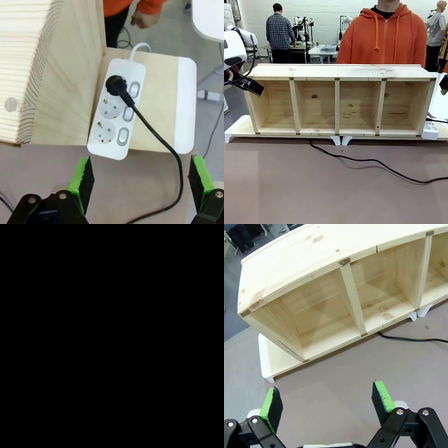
**How far away does the power strip at (x=117, y=109) sit from the point where this was shot?**
Roughly 35.5cm.

**Distance of the surface at (x=48, y=193) from the lens?**
It's about 41.8cm away.

**The surface at (x=218, y=139) is how far from the camera?**
Depth: 130.8cm.

**So how far away from us is the surface at (x=81, y=73) in this picture?**
24.7cm.

**How far from the camera would you say the surface at (x=104, y=81) is?**
It's about 38.4cm away.

**Find the depth of the surface at (x=180, y=16).**
Its depth is about 145.5cm.

